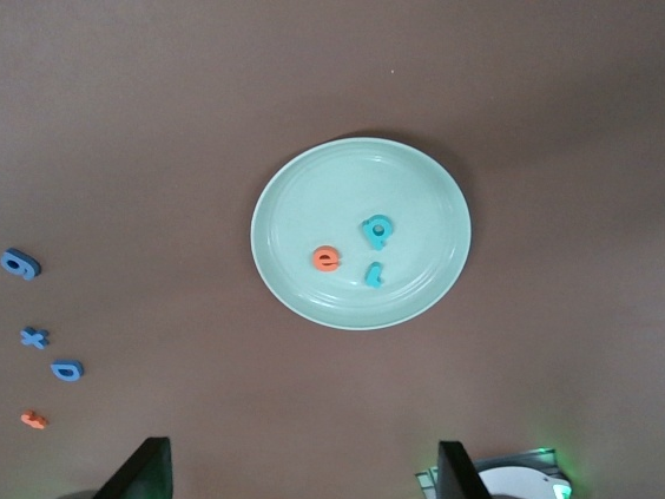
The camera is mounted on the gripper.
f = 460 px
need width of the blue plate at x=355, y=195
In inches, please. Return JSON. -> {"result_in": 7.8}
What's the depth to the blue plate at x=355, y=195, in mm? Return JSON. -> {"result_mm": 410}
